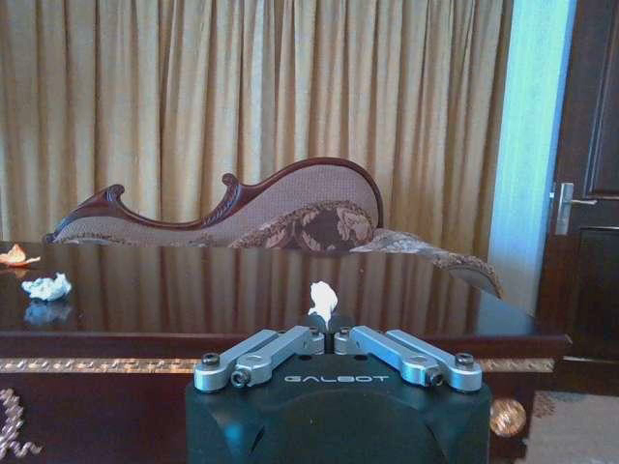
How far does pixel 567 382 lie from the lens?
5.938 ft

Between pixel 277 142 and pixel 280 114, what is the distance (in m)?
0.180

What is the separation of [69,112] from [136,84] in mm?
442

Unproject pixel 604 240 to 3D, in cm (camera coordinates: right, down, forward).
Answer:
(136.4, 2.7, 171.0)

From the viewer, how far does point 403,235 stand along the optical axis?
5.625 ft

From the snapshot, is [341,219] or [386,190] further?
[386,190]

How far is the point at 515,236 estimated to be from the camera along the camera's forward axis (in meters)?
2.014

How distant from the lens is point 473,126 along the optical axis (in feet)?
8.549

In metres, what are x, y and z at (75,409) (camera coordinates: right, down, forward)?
(-0.228, 0.174, 0.373)

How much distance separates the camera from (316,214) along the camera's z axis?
1733 mm

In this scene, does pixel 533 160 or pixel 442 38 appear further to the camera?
pixel 442 38

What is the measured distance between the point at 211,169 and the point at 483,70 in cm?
194.4

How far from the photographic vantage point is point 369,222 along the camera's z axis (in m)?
1.794

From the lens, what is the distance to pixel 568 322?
70.28 inches

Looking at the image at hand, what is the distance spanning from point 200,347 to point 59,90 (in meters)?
2.529

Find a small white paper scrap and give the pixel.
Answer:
[321,299]

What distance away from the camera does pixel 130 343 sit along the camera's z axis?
0.365 meters

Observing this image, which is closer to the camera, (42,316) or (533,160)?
(42,316)
